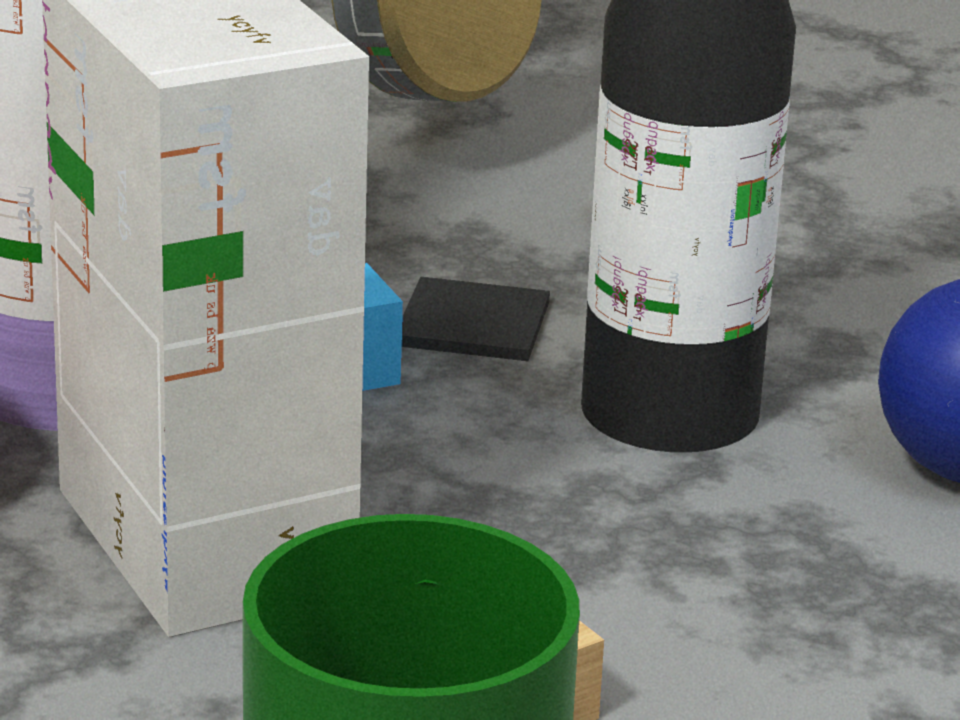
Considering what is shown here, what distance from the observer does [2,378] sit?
36.24 inches

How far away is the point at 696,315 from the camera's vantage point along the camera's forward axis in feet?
2.964

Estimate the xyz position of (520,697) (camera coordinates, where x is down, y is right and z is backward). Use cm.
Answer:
(7.4, 0.9, -62.2)

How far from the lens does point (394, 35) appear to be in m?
1.054

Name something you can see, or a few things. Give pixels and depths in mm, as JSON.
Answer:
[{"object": "box", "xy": [205, 285], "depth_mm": 772}]

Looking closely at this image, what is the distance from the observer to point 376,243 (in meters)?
1.059

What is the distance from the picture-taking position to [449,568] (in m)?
0.681

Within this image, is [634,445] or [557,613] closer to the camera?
[557,613]

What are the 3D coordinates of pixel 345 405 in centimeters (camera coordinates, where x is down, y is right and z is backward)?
(1.3, -3.8, -81.2)

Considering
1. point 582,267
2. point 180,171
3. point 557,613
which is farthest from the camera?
point 582,267

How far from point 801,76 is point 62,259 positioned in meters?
0.471

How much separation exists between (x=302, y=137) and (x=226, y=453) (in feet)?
0.314

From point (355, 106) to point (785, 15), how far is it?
0.561 feet

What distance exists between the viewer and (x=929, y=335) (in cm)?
88.6

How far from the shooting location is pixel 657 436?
3.034 ft

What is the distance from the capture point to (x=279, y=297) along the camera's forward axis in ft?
2.575

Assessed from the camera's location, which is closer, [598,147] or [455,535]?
[455,535]

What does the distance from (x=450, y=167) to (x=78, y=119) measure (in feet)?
1.099
